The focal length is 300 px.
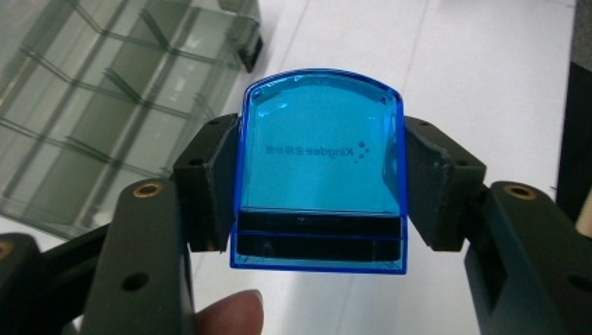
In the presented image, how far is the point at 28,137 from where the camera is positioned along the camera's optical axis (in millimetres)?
220

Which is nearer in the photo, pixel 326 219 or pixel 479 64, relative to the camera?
pixel 326 219

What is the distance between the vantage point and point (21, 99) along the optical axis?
218 mm

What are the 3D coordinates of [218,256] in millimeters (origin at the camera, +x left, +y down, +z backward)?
(49, 56, -192)

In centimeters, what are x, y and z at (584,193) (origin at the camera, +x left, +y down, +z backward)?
(-18.5, 1.6, -19.3)

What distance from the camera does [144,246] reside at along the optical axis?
57mm

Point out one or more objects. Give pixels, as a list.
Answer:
- small see-through blue case (321, 168)

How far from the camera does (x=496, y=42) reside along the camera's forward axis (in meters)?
0.230

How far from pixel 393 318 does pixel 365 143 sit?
13.5 centimetres

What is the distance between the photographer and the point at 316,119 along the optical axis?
0.293 ft

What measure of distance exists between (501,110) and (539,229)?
0.616 feet

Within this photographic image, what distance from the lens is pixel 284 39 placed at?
23.8 centimetres

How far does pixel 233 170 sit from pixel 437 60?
20.5cm

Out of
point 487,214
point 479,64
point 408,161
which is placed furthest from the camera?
point 479,64

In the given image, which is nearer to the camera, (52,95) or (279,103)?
(279,103)

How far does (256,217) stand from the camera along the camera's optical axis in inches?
3.28

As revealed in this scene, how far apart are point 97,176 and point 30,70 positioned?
0.091 meters

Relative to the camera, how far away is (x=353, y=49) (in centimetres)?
23.3
